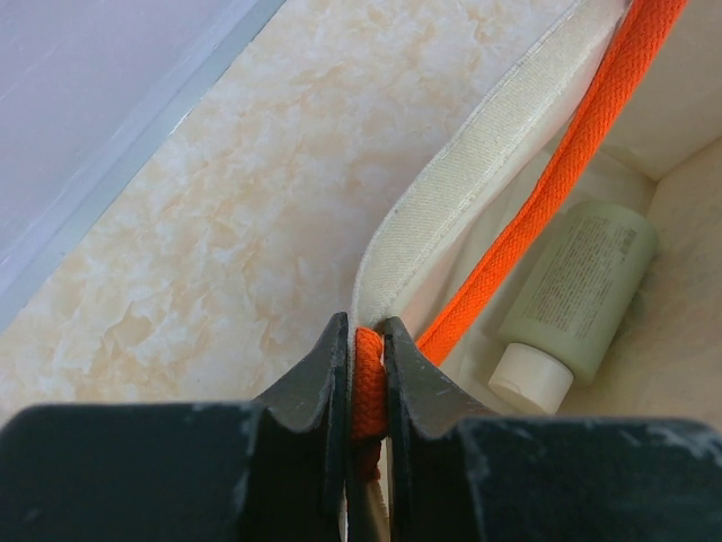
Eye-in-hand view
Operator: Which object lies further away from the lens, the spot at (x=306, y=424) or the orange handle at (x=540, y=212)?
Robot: orange handle at (x=540, y=212)
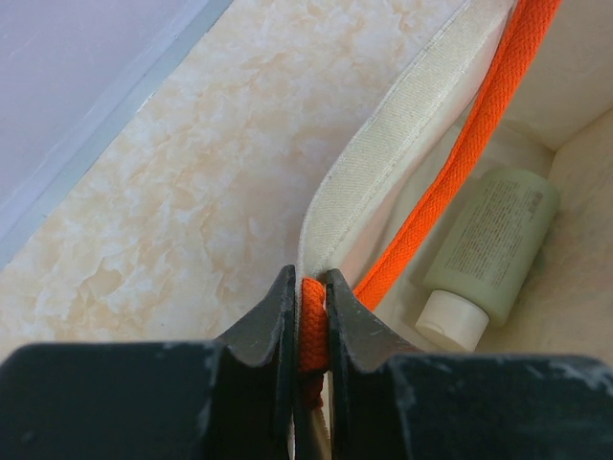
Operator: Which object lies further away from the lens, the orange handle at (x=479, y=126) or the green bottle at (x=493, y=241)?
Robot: green bottle
